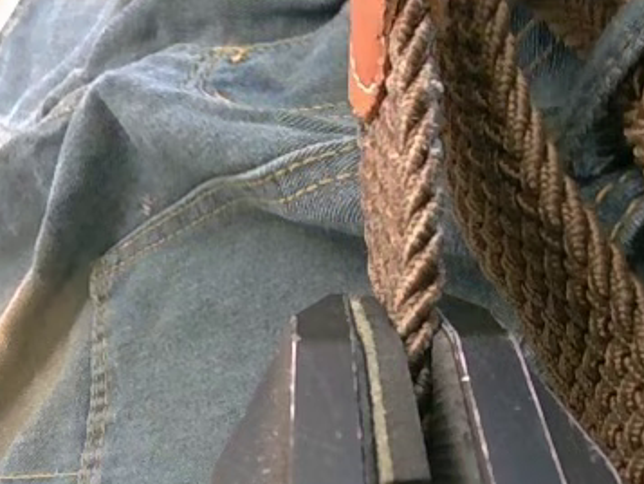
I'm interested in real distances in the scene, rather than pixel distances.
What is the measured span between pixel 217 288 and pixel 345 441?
0.159 metres

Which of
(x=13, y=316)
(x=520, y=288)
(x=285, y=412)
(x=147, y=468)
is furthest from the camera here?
(x=13, y=316)

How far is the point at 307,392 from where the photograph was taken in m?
0.067

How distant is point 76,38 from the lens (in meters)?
0.372

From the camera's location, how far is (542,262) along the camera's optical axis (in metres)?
0.102

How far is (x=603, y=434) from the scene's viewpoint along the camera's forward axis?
3.76 inches

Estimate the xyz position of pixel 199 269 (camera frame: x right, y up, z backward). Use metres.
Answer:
(-0.039, -0.009, -0.225)

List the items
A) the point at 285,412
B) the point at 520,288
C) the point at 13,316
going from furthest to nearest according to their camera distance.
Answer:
the point at 13,316 → the point at 520,288 → the point at 285,412

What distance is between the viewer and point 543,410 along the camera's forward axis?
0.067 metres

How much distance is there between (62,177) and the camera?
0.249 m

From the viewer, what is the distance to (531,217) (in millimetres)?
102

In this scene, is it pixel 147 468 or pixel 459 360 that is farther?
pixel 147 468

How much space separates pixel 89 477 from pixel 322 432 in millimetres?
193

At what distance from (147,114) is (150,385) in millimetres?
84

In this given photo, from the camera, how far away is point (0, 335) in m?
0.278

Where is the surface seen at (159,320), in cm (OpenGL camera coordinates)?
(-5.3, -2.6, -23.1)

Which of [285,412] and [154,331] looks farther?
[154,331]

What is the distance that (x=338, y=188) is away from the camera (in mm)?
171

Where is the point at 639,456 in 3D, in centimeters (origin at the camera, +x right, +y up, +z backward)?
(4.2, -2.9, -9.1)

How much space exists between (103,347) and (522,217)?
7.24 inches

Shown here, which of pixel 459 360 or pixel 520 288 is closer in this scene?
pixel 459 360

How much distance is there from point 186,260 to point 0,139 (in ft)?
0.760
